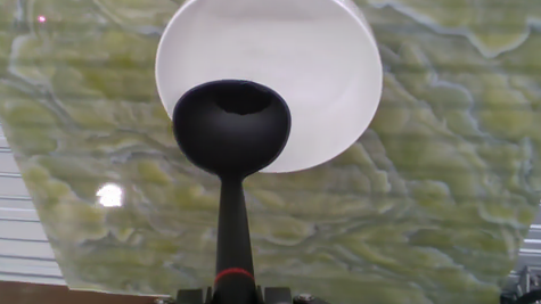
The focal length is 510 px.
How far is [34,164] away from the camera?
0.614 meters

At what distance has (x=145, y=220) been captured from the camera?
656mm

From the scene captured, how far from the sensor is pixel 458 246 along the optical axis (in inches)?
24.66

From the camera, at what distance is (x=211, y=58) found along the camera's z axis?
0.469m

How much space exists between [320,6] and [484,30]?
14.6 cm

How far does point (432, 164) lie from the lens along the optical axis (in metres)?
0.554

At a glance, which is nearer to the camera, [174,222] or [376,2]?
[376,2]

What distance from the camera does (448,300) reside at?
0.691m

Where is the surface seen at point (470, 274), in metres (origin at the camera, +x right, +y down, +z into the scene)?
(0.249, 0.153, 0.656)

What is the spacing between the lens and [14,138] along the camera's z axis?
590 millimetres

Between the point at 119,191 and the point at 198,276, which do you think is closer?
the point at 119,191

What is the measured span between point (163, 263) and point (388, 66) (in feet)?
1.355

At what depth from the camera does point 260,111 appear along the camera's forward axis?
12.42 inches

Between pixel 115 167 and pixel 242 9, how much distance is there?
264mm

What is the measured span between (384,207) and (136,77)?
31.3cm

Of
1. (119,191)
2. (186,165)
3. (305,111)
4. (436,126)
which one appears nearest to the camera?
(305,111)

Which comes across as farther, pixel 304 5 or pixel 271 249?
pixel 271 249

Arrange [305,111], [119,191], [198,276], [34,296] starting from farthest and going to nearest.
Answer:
[34,296]
[198,276]
[119,191]
[305,111]

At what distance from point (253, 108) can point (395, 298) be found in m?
0.480

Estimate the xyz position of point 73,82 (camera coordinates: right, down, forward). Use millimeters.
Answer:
(-207, -73, 534)

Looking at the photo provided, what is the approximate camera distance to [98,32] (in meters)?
0.494

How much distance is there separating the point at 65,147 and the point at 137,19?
19.8 cm

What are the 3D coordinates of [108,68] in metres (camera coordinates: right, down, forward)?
(-0.165, -0.085, 0.519)
